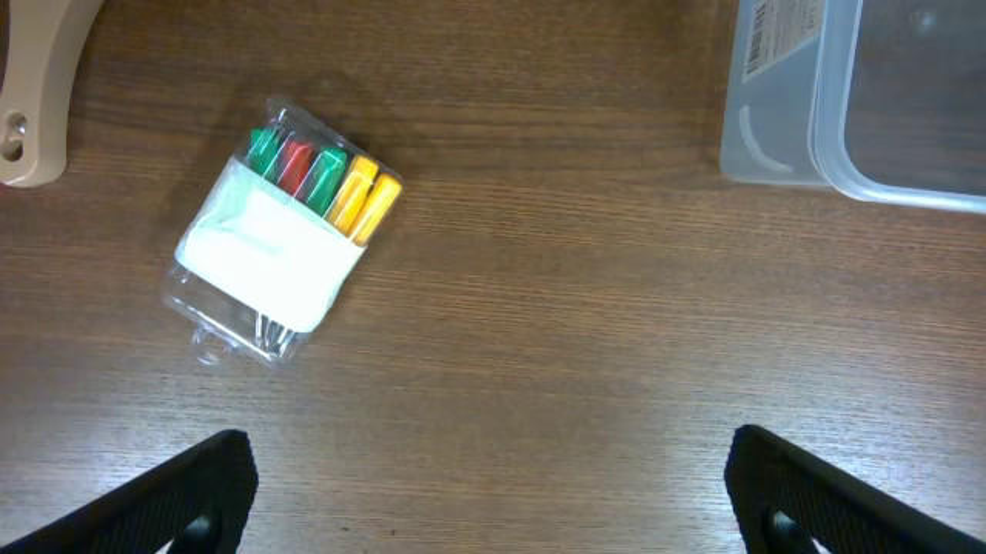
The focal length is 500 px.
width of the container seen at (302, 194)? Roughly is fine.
7 cm wide.
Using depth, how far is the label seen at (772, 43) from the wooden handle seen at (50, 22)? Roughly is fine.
They're about 31 cm apart.
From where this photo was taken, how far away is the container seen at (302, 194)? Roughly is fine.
About 22 cm from the camera.
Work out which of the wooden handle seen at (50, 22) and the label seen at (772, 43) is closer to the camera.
The label, I think.
